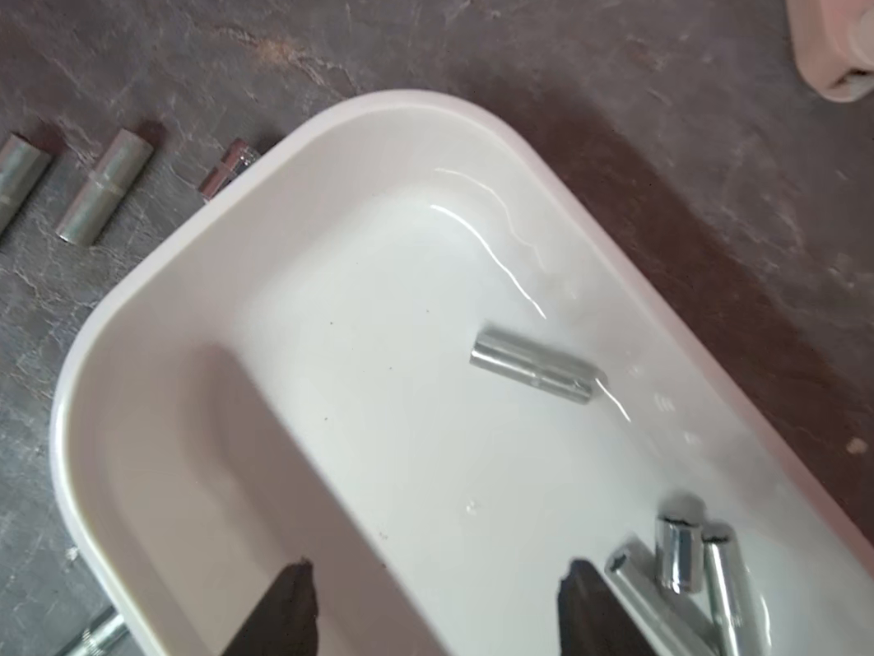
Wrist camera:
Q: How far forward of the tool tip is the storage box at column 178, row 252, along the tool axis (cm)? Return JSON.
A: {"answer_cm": 8.5}
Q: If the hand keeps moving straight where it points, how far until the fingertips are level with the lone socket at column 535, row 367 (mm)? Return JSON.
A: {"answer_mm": 113}
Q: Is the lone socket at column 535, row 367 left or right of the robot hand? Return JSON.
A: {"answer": "right"}
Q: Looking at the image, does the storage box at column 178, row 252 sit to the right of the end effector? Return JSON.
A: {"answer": false}
